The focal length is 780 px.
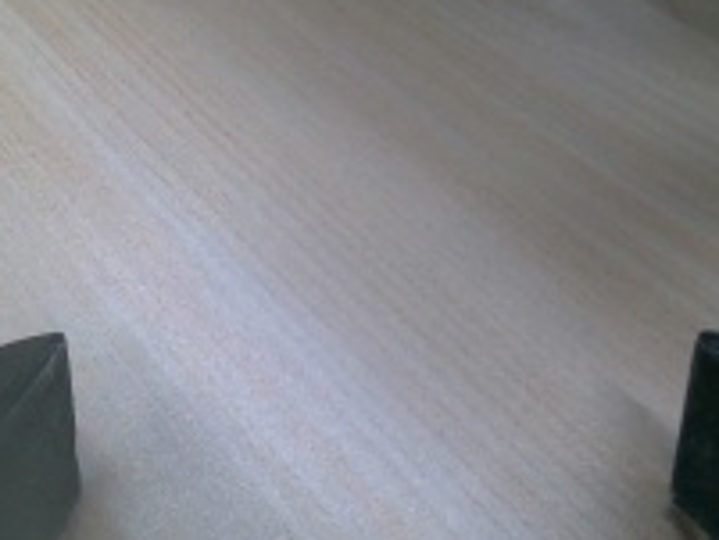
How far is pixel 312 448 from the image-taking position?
0.103m

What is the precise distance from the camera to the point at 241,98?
13.8 centimetres

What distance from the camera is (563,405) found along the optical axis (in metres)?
0.109

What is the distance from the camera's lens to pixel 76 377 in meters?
0.107

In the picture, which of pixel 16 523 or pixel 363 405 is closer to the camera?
pixel 16 523

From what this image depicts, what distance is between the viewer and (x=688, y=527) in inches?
3.94

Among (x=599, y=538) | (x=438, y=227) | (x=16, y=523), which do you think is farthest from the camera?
(x=438, y=227)

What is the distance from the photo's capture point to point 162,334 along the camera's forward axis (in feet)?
0.367

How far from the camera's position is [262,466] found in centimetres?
10.2

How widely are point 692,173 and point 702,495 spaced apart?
6.2cm

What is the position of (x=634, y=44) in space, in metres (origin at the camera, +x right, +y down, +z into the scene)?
(0.050, -0.041, 0.149)

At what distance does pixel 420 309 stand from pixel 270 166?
0.117 feet

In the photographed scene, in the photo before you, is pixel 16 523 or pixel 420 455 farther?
pixel 420 455

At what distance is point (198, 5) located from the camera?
0.496 ft

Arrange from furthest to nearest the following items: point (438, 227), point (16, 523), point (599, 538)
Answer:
point (438, 227)
point (599, 538)
point (16, 523)

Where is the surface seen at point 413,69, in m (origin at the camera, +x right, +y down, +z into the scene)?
(0.009, -0.036, 0.144)

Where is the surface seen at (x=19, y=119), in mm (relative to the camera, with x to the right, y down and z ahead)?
(-59, -26, 133)

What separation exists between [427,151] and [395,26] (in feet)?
0.101

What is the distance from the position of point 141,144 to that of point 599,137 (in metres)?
0.077

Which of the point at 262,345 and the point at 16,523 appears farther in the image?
the point at 262,345

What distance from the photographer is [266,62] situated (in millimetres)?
143

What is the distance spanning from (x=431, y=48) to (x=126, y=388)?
8.3 cm
